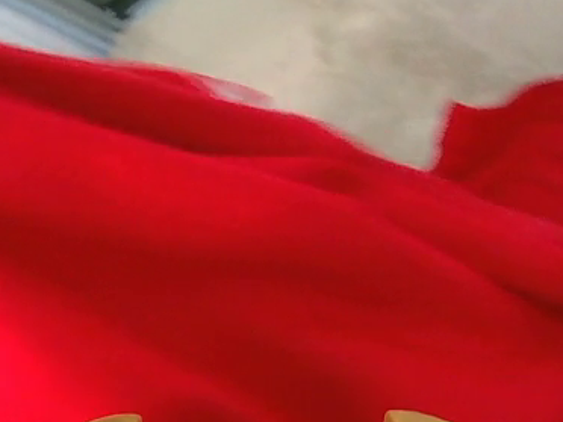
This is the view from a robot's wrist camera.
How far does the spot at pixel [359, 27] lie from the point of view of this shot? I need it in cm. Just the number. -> 40.0
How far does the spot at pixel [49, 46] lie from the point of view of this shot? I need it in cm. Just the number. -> 82.2
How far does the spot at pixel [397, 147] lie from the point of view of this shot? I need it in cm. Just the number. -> 33.6
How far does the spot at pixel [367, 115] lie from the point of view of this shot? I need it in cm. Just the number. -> 36.4
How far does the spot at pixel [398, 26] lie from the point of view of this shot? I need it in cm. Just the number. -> 36.9
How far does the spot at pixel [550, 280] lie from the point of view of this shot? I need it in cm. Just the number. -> 19.8
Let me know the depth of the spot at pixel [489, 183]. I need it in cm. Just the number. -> 27.3
